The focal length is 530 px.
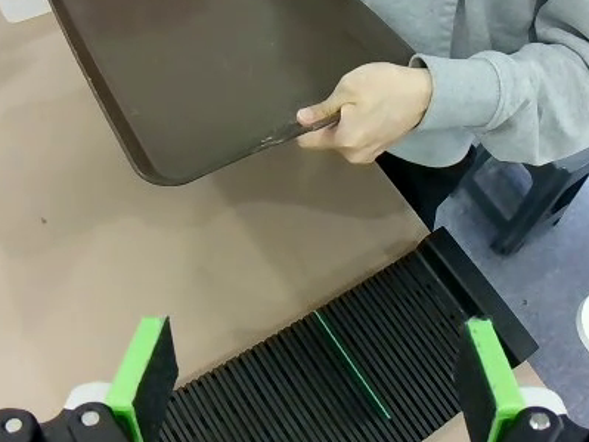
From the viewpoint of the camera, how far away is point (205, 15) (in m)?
0.534

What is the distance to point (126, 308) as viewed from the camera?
566mm

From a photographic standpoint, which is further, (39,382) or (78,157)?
(78,157)

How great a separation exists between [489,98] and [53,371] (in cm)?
52.3

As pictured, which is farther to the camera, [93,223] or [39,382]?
[93,223]

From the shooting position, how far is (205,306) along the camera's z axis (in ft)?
1.888

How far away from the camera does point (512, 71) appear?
1.463ft

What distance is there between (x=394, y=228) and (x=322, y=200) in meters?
0.095

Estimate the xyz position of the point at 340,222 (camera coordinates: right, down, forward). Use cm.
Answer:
(5.5, 0.2, 63.7)

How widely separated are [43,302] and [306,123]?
36.6 cm

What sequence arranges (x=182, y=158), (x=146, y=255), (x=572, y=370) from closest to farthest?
(x=182, y=158) < (x=146, y=255) < (x=572, y=370)

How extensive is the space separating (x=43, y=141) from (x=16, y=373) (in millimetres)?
312

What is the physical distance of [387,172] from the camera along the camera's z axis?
2.773 ft

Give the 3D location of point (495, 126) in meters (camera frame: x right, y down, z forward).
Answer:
(0.187, -0.086, 0.464)

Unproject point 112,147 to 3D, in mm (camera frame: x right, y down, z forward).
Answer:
(-239, -94, 662)

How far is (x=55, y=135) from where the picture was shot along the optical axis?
0.664 m

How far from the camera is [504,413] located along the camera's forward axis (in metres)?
0.098

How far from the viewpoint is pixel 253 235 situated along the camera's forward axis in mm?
620

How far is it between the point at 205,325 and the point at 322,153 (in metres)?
0.270

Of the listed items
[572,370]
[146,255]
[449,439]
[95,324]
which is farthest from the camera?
[572,370]

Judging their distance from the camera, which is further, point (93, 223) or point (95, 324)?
point (93, 223)

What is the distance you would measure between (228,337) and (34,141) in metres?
0.377

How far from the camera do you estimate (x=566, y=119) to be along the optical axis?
460 millimetres
